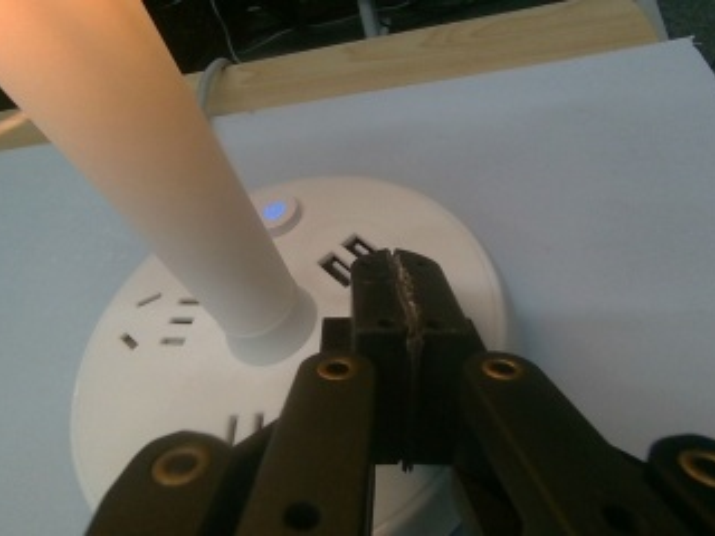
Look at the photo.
Seen from the camera, of the point at (x=99, y=92) and the blue lit button at (x=278, y=206) the further one is the blue lit button at (x=278, y=206).
Seen from the camera, of the stem at (x=148, y=146) and the point at (x=249, y=32) the further one is the point at (x=249, y=32).
Seen from the camera, of the point at (x=602, y=30) and the point at (x=401, y=266) the further one is the point at (x=602, y=30).
Seen from the camera, of the point at (x=25, y=273) and the point at (x=141, y=233) the further one is the point at (x=25, y=273).
distance from the blue lit button at (x=278, y=206) to the point at (x=25, y=273) is roughly 14.4 cm
